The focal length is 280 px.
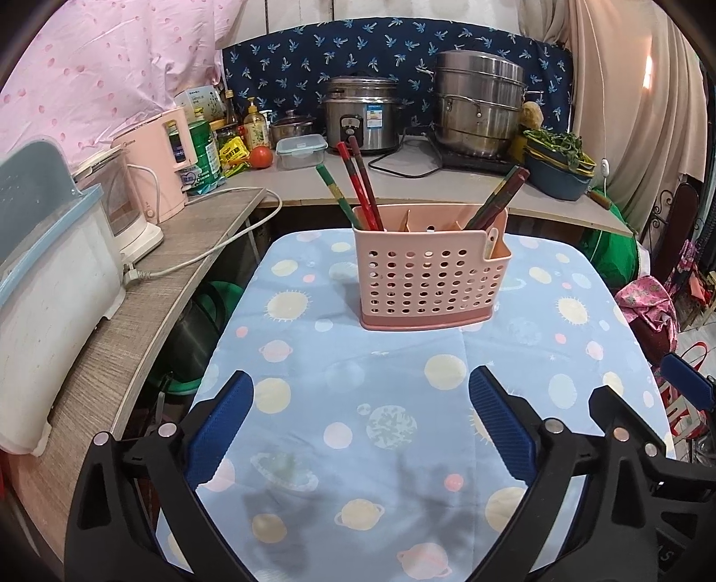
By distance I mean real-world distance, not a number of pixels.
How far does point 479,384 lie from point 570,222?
0.687m

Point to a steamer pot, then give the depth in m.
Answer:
(479, 103), 0.549 m

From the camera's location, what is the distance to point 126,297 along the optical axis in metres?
0.321

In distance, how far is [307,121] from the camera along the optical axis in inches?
33.97

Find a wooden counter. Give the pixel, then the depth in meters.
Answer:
(134, 323), 0.284 meters

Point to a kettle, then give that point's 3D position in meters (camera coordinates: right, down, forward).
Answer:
(161, 170), at (-0.439, -0.266, 0.452)

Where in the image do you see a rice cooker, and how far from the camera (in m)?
(363, 117), 0.688 m

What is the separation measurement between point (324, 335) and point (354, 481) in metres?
0.187

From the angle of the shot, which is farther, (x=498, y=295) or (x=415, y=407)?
(x=498, y=295)

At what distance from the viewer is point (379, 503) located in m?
0.199

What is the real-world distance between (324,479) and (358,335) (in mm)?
184

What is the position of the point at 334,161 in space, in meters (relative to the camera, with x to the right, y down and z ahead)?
(-0.073, -0.390, 0.768)

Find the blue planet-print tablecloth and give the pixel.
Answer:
(358,403)

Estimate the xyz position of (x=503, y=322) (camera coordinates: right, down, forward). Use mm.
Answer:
(201, 45, 345)

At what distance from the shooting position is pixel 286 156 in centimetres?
69.5

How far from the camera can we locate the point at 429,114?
3.045 ft

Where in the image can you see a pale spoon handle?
[491,244]

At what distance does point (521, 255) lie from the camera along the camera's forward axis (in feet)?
1.498

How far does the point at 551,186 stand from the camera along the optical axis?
1.945ft

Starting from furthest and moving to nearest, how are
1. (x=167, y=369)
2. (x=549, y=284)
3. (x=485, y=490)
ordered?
(x=167, y=369)
(x=549, y=284)
(x=485, y=490)

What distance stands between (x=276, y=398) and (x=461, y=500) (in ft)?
0.742

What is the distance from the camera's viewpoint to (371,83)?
0.637 m

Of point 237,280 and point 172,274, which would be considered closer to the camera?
point 172,274
